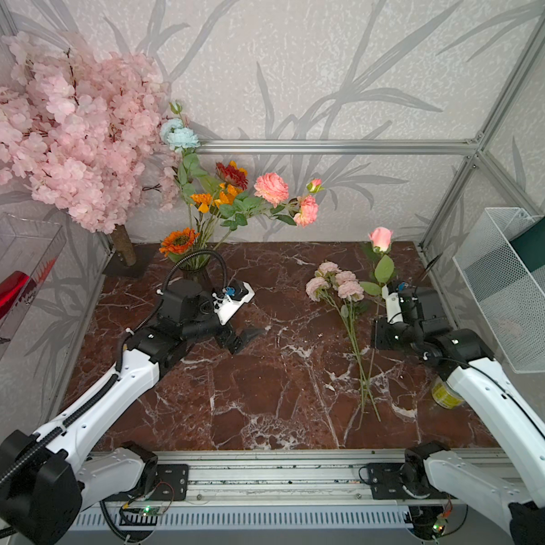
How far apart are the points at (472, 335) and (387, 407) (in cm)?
40.6
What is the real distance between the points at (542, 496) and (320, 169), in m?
0.892
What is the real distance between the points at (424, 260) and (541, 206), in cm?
44.8
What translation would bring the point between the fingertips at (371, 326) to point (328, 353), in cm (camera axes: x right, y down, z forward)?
-6.8, 10.1, 15.7
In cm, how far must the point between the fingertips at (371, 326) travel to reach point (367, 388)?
19.8
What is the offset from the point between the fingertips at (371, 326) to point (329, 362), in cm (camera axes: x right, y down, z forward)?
-6.9, 12.3, 14.0
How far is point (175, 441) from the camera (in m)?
0.813
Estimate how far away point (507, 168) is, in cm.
89.1
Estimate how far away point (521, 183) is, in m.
0.846
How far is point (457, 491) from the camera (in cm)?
57.0
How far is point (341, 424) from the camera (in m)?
0.835
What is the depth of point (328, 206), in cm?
115.8
